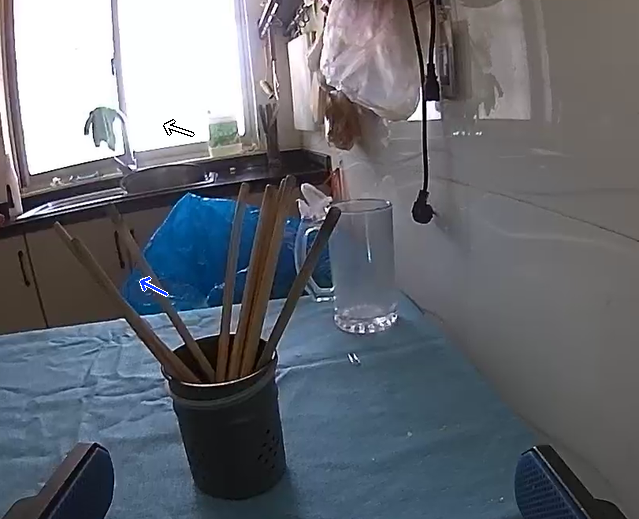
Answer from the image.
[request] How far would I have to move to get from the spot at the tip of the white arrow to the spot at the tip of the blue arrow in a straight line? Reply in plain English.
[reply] Between the spot at the tip of the white arrow and the spot at the tip of the blue arrow, the distance is 1.43 m.
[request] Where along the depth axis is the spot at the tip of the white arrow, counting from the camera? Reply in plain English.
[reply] By my estimate, the spot at the tip of the white arrow is 2.08 m from the camera.
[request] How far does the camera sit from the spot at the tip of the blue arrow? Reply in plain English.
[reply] Along the camera's viewing axis, the spot at the tip of the blue arrow is 0.86 m out.
